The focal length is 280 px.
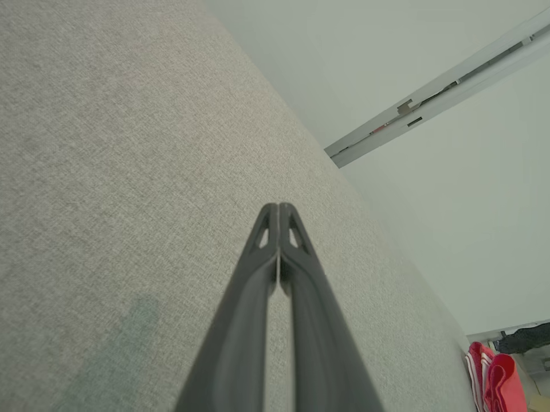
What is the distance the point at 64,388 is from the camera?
0.11 meters

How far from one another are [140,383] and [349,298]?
21.0 cm

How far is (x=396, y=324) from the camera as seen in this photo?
0.34 metres

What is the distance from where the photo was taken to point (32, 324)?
0.11m

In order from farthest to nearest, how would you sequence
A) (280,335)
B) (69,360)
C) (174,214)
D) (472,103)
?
(472,103) → (280,335) → (174,214) → (69,360)

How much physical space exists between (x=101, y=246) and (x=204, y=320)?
0.07 metres

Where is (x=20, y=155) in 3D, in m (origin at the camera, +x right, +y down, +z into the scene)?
(-0.123, -0.024, 0.128)

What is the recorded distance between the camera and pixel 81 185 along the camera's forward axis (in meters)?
0.14

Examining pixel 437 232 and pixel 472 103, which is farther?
pixel 437 232

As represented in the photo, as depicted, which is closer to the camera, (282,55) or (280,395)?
(280,395)

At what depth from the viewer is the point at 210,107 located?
0.25m

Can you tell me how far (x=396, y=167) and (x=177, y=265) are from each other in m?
0.72

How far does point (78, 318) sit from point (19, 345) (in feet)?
0.07

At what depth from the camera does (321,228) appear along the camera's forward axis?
30.4 cm

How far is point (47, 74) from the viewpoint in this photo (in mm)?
152

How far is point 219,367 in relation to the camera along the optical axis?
52mm

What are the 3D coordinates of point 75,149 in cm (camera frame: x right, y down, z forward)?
(-10.9, -3.1, 14.8)

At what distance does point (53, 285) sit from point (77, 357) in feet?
0.11

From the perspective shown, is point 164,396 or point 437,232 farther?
point 437,232

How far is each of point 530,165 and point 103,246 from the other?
0.92 m

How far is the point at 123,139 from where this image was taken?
172mm

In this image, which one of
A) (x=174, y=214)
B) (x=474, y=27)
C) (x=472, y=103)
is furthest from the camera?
(x=472, y=103)

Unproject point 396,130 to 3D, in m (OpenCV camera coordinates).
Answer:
(0.307, -0.191, 0.693)
